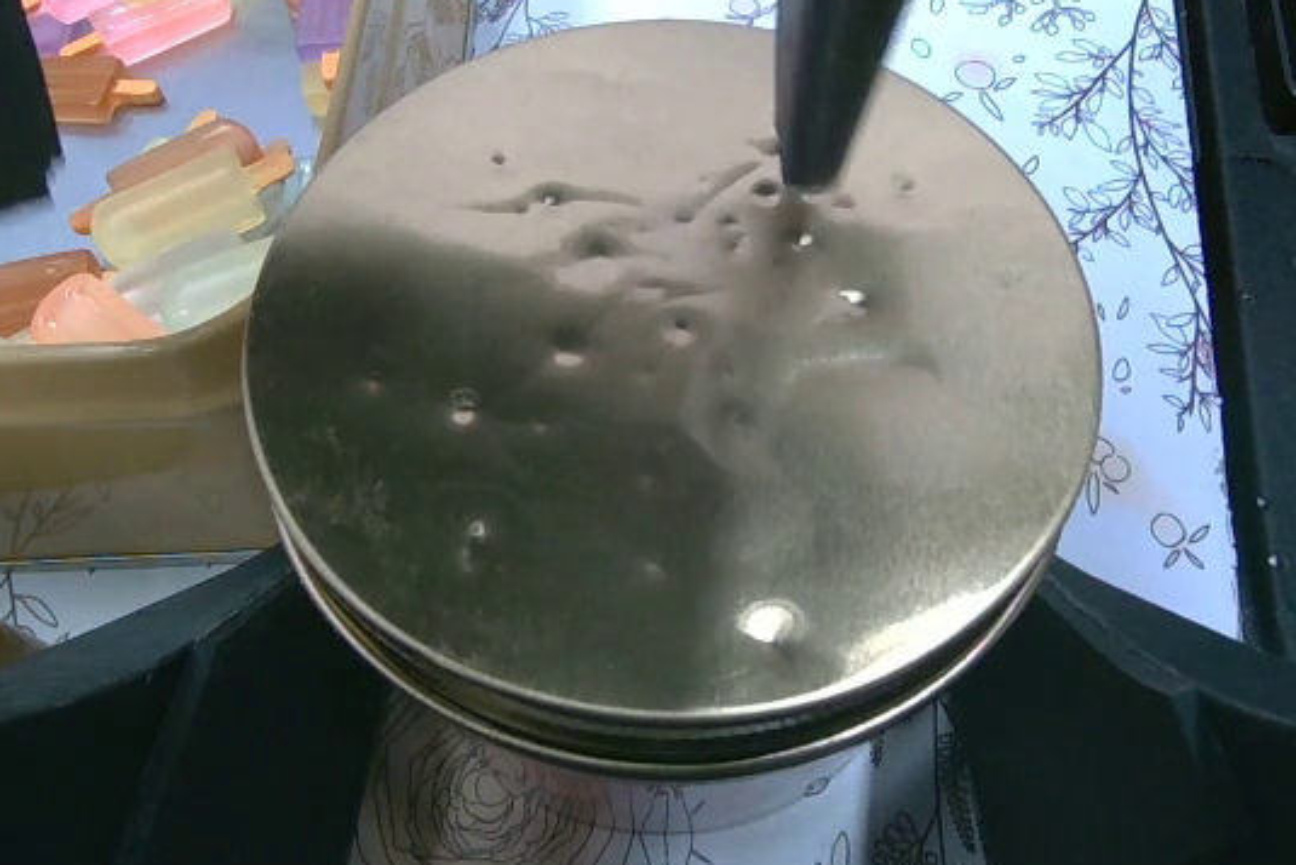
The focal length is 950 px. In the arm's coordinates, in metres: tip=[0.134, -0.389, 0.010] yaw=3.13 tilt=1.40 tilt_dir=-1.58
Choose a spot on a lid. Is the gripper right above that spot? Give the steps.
Lid: at (650, 451)
Spot straight below the gripper: (667, 521)
Offset right in the image ≈ -0.002 m
Offset up in the image ≈ -0.021 m (as if seen from straight overhead; perspective puts the point's pixel above the landing spot)
Image right, in the arm's axes = (cos(yaw), sin(yaw)) = (cos(3.13), sin(3.13)) = (-1.000, 0.012)
Image up, in the arm's axes = (-sin(yaw), cos(yaw)) = (-0.012, -1.000)
Move = offset right · image right + offset up · image up = -0.002 · (-1.000, 0.012) + (-0.021) · (-0.012, -1.000) = (0.002, 0.021) m
Target = tip + move = (0.134, -0.389) + (0.002, 0.021) = (0.136, -0.368) m
Length of the move = √(0.002² + 0.021²) = 0.021 m
Lined up (within 0.02 m)? 0.021 ≥ 0.02, so no
